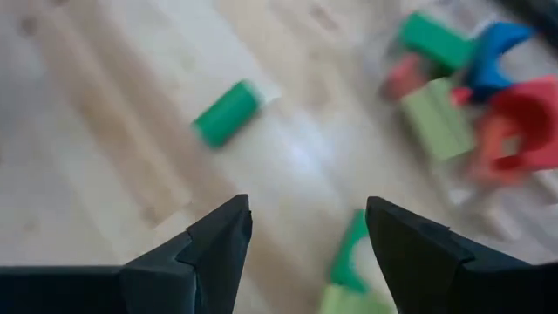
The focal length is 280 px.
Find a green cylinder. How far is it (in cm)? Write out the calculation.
Pixel: (225, 113)
Edges: (201, 139), (254, 91)
Size in the image = √((254 − 201)² + (139 − 91)²) = 72 px
Real size ≈ 6.2 cm
Depth = focal length × real size ÷ size in the image = 280 × 6.2 ÷ 72 = 24.1 cm
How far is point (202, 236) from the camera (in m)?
0.072
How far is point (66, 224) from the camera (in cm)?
26.3
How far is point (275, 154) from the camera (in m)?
0.264
